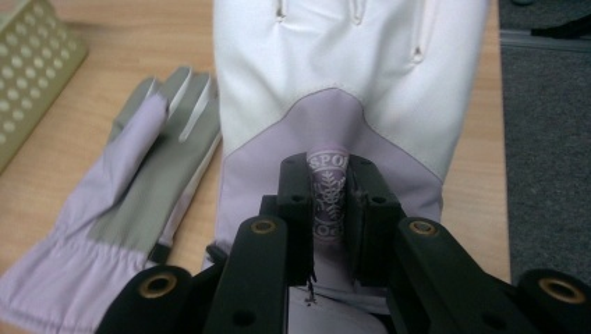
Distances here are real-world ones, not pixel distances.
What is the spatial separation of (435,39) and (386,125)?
38mm

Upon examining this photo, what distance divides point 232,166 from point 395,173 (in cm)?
6.5

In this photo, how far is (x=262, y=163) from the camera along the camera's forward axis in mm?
117

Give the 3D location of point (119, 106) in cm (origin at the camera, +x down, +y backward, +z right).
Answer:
(-6.7, -33.5, -19.5)

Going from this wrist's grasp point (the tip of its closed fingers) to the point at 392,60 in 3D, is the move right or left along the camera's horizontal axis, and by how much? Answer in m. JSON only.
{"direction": "right", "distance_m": 0.028}

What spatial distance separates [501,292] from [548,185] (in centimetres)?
100.4

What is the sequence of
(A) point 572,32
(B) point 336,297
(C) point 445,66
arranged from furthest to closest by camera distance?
(A) point 572,32 > (C) point 445,66 > (B) point 336,297

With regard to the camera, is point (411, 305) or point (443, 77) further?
point (443, 77)

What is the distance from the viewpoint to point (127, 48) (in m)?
0.380

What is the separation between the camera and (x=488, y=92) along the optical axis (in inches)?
10.64

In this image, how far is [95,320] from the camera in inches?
7.76

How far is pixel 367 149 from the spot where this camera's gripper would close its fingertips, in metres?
0.023

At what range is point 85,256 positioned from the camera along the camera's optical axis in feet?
0.724

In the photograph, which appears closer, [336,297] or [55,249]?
[336,297]

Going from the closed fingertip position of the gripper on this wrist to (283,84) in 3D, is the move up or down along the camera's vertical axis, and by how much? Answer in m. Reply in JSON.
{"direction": "up", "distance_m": 0.037}

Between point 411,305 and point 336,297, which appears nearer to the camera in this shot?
point 411,305

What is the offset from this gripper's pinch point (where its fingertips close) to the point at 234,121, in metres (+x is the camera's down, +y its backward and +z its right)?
(-0.026, -0.016, -0.034)

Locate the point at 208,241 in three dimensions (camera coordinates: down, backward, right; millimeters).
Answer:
(61, -246, -70)

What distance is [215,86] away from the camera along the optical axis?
304 mm

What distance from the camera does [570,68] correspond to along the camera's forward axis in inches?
37.68

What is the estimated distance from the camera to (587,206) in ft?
2.553

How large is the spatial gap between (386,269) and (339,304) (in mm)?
27

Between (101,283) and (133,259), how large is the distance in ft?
0.080

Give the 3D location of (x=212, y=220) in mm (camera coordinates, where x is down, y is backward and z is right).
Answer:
(45, -253, -69)

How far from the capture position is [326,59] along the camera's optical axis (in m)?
0.108

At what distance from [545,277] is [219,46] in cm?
13.1

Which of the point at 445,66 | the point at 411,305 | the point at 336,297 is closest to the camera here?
the point at 411,305
